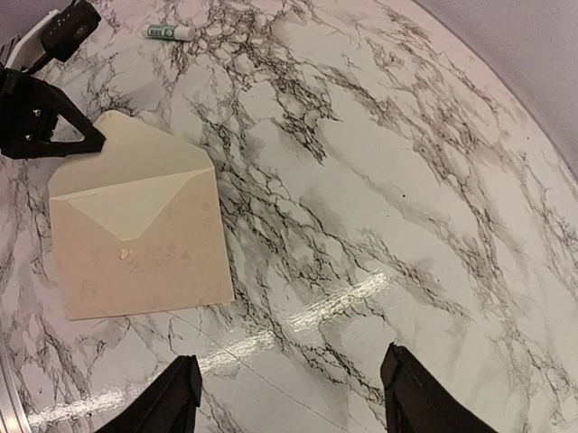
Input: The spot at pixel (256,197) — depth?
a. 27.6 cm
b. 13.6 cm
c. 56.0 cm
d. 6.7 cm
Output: a
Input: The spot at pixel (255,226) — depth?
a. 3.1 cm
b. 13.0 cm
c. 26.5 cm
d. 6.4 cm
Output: c
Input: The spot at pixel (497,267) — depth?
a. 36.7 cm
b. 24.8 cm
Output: b
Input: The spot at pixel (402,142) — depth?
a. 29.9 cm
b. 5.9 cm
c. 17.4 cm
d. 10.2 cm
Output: a
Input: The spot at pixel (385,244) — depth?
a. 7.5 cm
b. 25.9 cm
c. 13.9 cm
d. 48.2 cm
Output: b
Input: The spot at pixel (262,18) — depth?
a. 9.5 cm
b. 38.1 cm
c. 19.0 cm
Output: b
